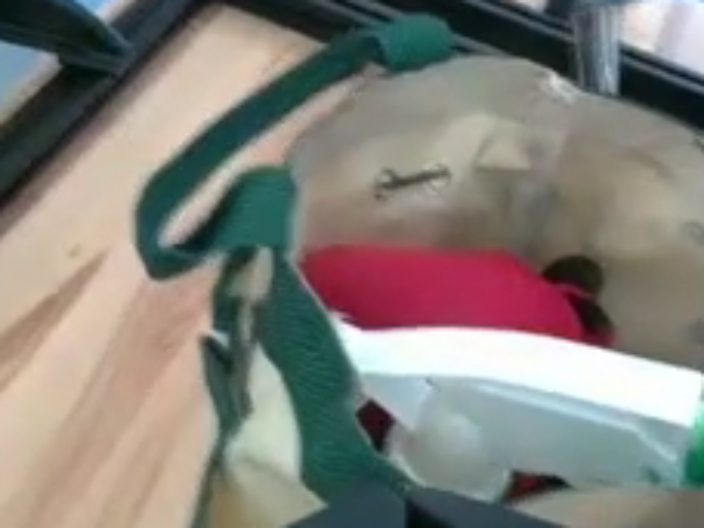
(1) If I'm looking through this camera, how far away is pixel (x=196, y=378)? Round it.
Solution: about 0.37 meters
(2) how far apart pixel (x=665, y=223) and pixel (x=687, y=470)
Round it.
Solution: about 0.11 meters
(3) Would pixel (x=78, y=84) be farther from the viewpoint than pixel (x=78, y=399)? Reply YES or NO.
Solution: YES
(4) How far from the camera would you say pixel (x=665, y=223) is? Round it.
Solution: about 0.28 meters
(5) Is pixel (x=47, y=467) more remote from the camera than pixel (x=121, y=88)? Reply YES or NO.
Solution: NO
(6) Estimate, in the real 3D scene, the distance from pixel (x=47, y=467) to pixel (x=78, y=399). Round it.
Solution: about 0.03 meters
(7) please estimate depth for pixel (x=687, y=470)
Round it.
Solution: about 0.18 meters
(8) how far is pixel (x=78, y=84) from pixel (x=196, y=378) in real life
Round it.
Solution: about 0.16 meters
